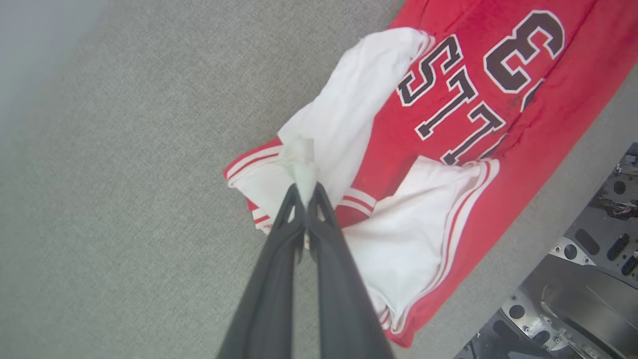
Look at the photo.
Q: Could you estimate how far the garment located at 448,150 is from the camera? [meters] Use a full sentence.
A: From where the picture was taken, the garment located at 448,150 is about 0.209 meters away.
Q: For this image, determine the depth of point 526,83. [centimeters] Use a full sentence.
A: Measured from the camera, point 526,83 is 20.8 centimeters away.
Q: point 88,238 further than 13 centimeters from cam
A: Yes.
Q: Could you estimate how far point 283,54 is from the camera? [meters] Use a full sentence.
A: Relative to the camera, point 283,54 sits at a depth of 0.218 meters.
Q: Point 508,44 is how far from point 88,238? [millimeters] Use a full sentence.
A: The straight-line distance between point 88,238 and point 508,44 is 430 millimeters.
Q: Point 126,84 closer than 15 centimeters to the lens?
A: No.
